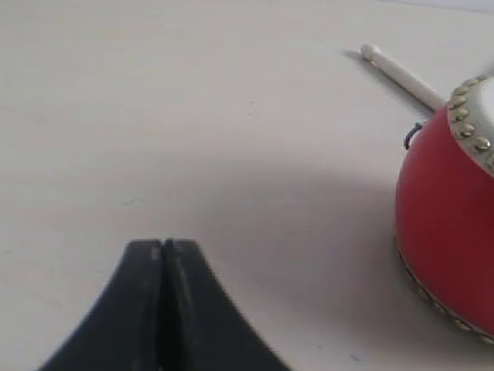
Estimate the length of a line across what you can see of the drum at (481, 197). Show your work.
Physical span ≈ 13.3 cm
Edges: (481, 78), (481, 337)
Span in pixels = 337 − 78 = 259 px
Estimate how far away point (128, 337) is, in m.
0.081
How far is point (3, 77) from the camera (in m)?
0.478
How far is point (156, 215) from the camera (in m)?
0.373
